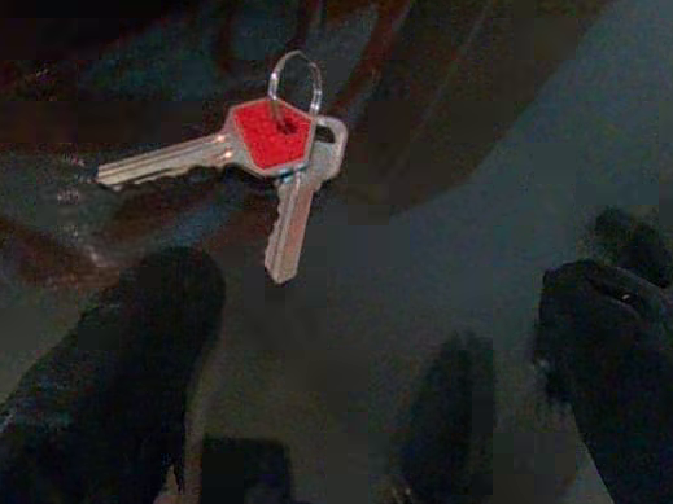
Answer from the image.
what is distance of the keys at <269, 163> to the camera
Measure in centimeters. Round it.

about 12 cm

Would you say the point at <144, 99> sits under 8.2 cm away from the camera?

no

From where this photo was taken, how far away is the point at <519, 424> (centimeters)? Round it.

about 12 cm

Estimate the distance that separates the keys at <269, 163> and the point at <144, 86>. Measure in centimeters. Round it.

about 4 cm

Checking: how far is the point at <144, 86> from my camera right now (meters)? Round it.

about 0.13 m

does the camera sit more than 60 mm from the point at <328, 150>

yes

